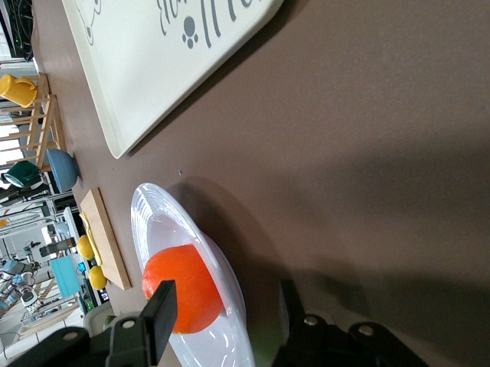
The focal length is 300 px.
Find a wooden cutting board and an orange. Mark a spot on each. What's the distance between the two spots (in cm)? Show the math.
Wooden cutting board: pixel (115, 271), depth ≈ 68.2 cm
Orange: pixel (181, 264), depth ≈ 22.4 cm
Offset across the image ≈ 29.1 cm
Depth offset = 68.2 - 22.4 = 45.8 cm
Distance = √(offset across the image² + depth offset²) = √(29.1² + 45.8²) = 54.3 cm
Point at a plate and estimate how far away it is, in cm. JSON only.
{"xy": [162, 225], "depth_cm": 28.8}
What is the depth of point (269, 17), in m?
0.138
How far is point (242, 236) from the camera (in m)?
0.217
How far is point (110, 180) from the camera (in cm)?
53.2
